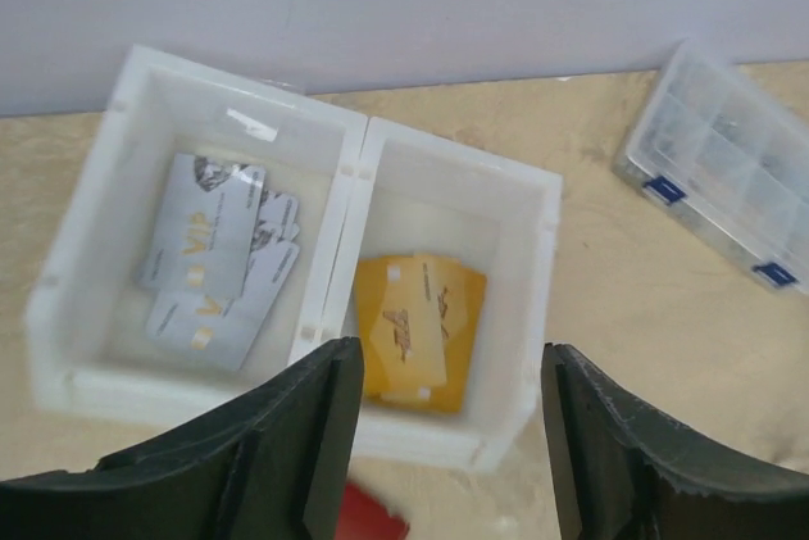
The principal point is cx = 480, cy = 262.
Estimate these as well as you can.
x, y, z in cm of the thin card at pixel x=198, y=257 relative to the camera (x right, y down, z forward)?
-16.8, -0.3, 32.6
